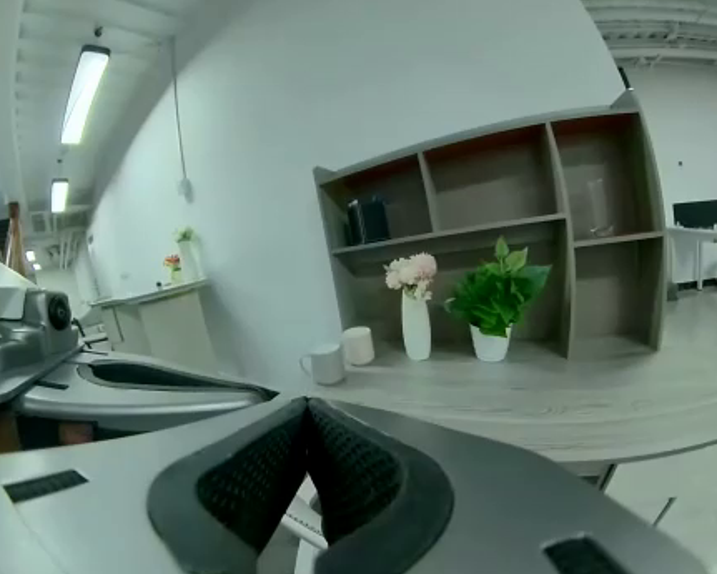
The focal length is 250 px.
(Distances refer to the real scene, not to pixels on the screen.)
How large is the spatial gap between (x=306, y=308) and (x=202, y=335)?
0.551 meters

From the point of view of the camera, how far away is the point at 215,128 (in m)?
1.061

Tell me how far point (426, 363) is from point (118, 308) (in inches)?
66.99

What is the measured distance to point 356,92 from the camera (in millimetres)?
745

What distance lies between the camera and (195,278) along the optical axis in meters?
1.338

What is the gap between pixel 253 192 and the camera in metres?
1.038

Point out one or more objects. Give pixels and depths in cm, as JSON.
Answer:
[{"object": "shelf", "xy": [493, 215], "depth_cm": 67.6}]

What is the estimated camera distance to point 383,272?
0.854 meters

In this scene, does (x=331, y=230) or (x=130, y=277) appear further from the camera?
(x=130, y=277)

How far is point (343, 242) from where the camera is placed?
2.719 feet

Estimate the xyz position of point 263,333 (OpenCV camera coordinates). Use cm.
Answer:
(-47.9, 24.3, 120.8)

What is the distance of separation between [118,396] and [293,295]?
1.029 m

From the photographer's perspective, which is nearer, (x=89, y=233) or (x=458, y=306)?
(x=458, y=306)

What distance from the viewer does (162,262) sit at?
1.556 meters

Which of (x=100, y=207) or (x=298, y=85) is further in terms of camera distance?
(x=100, y=207)

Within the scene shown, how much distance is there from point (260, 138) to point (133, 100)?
203.9 cm

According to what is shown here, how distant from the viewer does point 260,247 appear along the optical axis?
1.089m

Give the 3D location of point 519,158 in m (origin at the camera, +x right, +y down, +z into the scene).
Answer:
(0.455, -0.342, 0.607)
